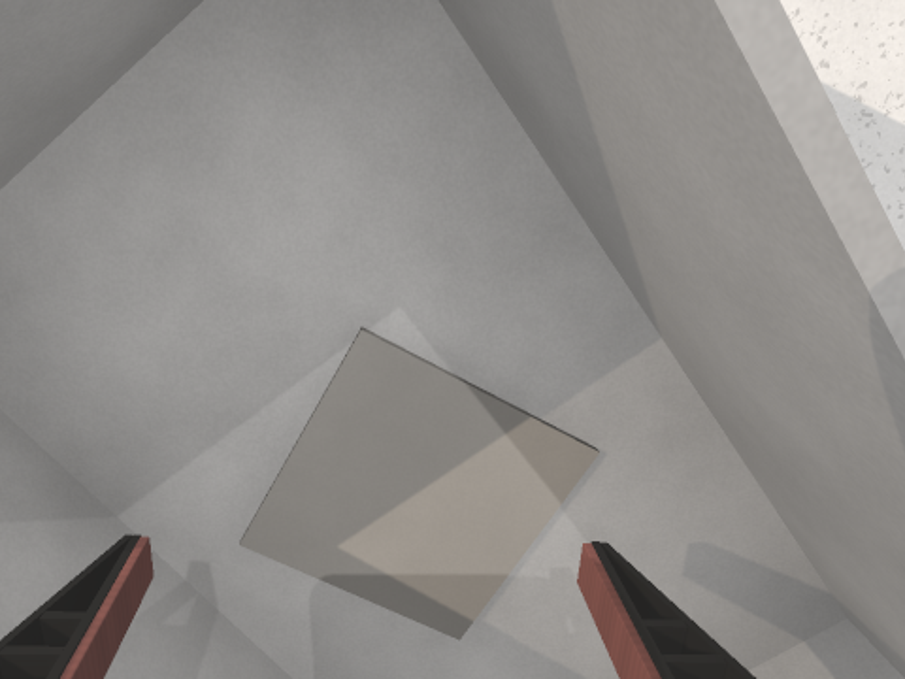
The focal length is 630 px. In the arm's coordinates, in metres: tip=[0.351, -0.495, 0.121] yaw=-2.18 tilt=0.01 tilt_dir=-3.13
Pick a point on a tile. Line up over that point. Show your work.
Tile: pixel (415, 487)
Going straight down, the gripper lands at: (367, 484)
Error right in the picture ≈ 0.011 m
Error up in the picture ≈ -0.001 m
Picture right, in the arm's axes = (cos(yaw), sin(yaw)) = (cos(-2.18), sin(-2.18)) = (-0.572, -0.820)
Picture up, in the arm's axes = (-sin(yaw), cos(yaw)) = (0.820, -0.572)
Move = error right * picture right + error up * picture up = 0.011 * (-0.572, -0.820) + (-0.001) * (0.820, -0.572) = (-0.007, -0.008) m
Goal = tip + move = (0.351, -0.495) + (-0.007, -0.008) = (0.344, -0.503) m
Distance to move = sqrt((-0.007)^2 + (-0.008)^2) = 0.011 m
Lined up before moving (within 0.02 m)? 0.011 < 0.02, so yes
